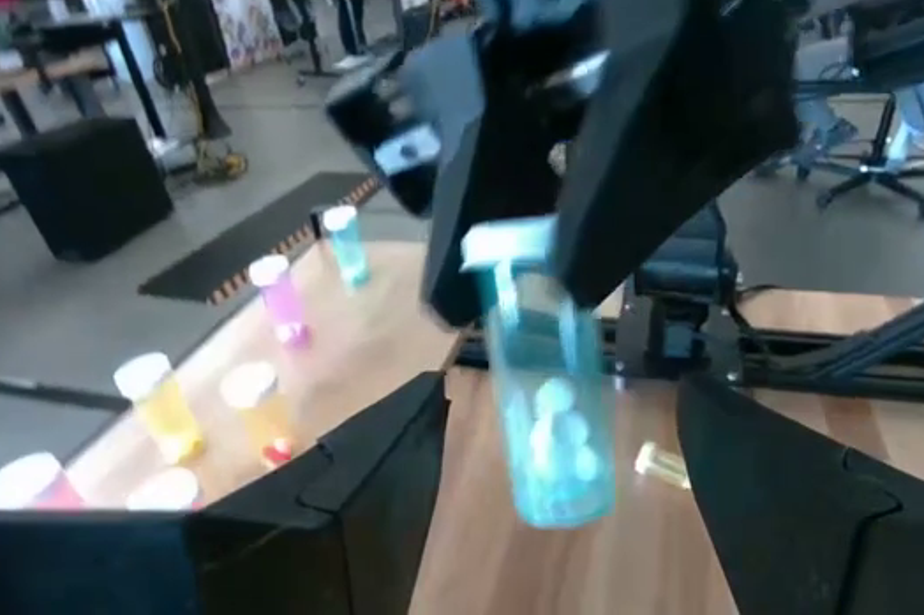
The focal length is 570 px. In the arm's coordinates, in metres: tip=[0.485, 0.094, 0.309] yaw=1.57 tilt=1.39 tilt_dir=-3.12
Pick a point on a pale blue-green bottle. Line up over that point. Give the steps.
Pale blue-green bottle: at (543, 413)
Going straight down, the gripper lands at: (573, 401)
Gap right in the image ≈ -0.006 m
Gap up in the image ≈ -0.002 m
Image right, in the arm's axes = (cos(yaw), sin(yaw)) = (cos(1.57), sin(1.57)) = (0.001, 1.000)
Image up, in the arm's axes = (-sin(yaw), cos(yaw)) = (-1.000, 0.001)
Move = gap right × image right + gap up × image up = -0.006 × (0.001, 1.000) + (-0.002) × (-1.000, 0.001) = (0.002, -0.006) m
Goal = tip + move = (0.485, 0.094) + (0.002, -0.006) = (0.487, 0.088) m
Length of the move = √(0.002² + (-0.006)²) = 0.006 m
Lined up to begin with (within 0.02 m)? 0.006 < 0.02, so yes
